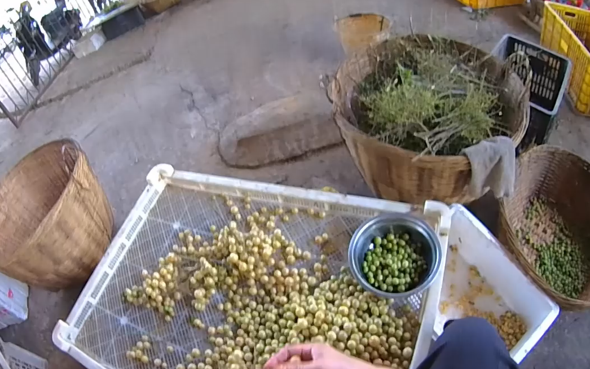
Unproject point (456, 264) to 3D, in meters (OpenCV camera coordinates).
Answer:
(0.490, 0.231, 0.941)

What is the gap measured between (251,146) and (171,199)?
0.570 metres

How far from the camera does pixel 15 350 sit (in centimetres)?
85.5

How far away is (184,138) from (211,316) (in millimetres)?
1142

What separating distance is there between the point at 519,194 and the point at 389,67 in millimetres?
612

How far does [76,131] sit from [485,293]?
2.467m

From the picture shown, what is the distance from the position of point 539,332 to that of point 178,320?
0.857 meters

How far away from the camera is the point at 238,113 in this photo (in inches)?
64.22

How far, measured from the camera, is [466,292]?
0.870 meters

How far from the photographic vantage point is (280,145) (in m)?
1.396

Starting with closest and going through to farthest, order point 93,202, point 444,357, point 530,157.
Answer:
1. point 444,357
2. point 530,157
3. point 93,202

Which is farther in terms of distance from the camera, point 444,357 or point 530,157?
point 530,157

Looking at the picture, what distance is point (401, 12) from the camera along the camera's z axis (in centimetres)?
186.7

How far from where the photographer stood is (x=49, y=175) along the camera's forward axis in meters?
1.290

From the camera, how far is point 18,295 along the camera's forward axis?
45.09 inches

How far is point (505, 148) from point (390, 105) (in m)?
0.298

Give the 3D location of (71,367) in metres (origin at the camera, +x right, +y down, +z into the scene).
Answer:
(-0.795, 0.678, 0.948)

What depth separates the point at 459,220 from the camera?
0.916 metres

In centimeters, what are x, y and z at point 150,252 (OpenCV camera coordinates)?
(-37.7, 18.1, 84.9)

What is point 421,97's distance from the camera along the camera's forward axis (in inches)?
29.12

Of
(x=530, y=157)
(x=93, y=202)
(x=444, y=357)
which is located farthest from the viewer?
(x=93, y=202)
